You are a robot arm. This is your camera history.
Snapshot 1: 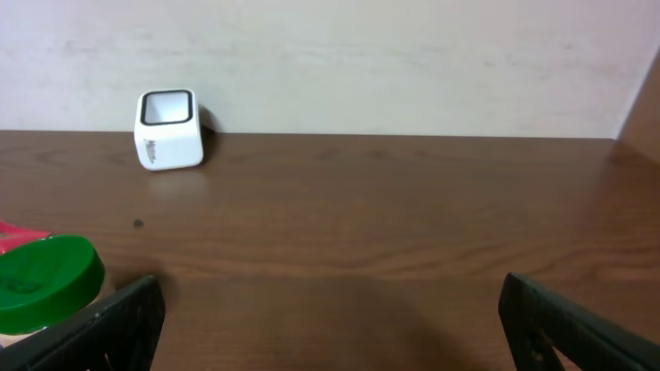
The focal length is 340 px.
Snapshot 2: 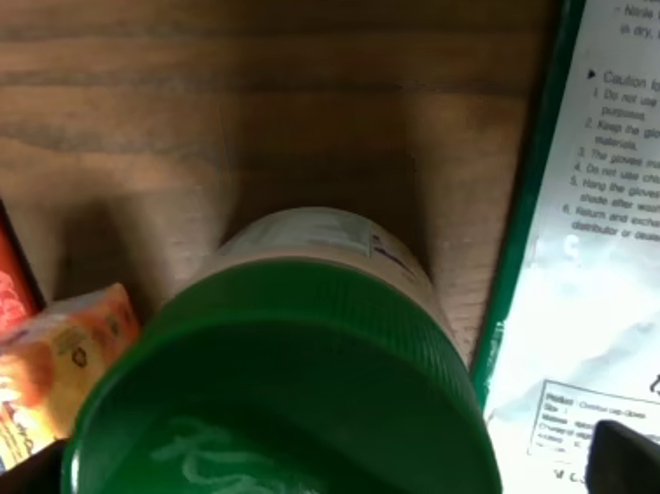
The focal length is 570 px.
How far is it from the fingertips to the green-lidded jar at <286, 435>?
0.9 inches
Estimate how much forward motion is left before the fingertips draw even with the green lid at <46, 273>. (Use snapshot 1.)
3.6 inches
